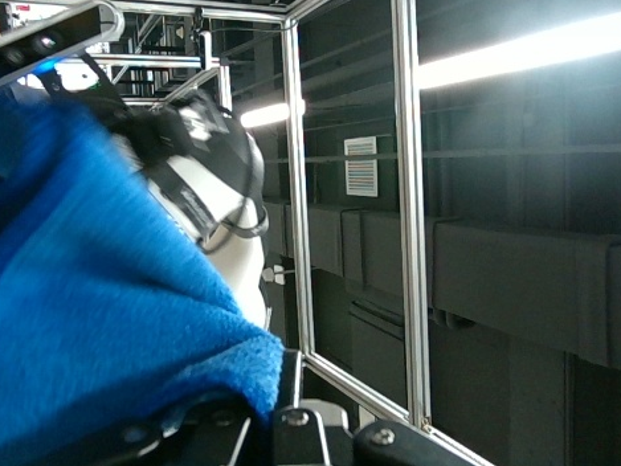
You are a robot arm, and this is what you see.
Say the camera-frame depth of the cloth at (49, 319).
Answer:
~0.124 m
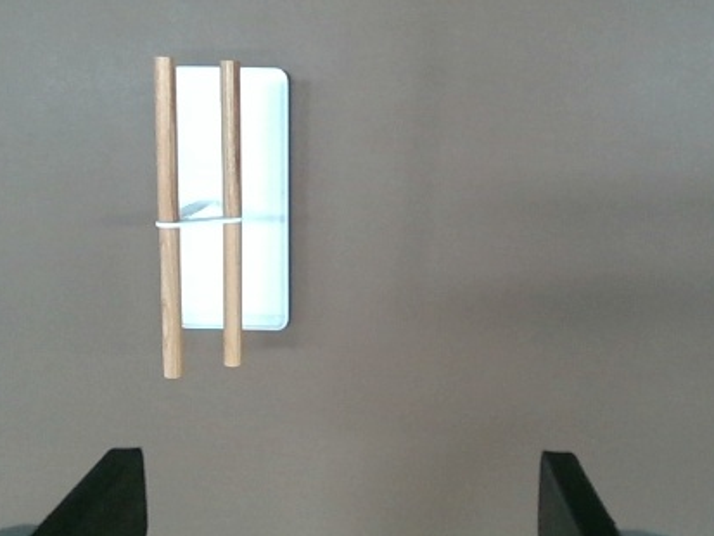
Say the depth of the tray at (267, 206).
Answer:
~0.615 m
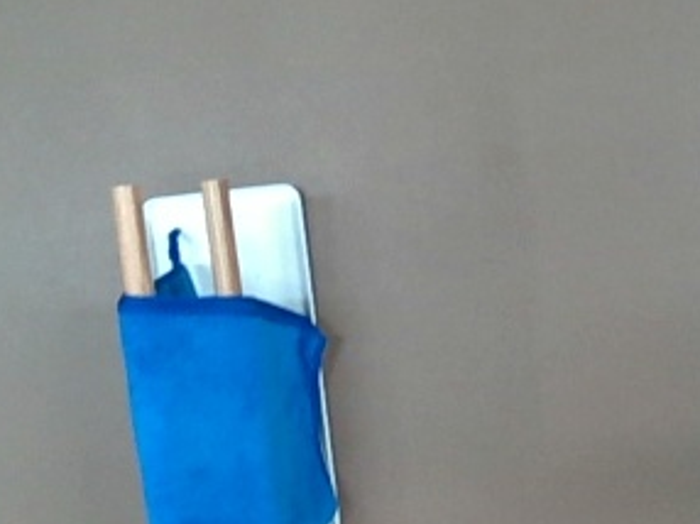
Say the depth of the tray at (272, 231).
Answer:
~0.639 m
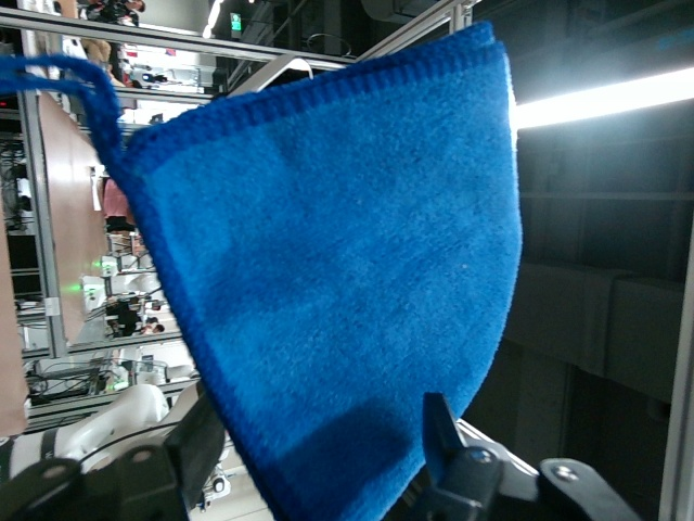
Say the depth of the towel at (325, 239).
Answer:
~0.122 m
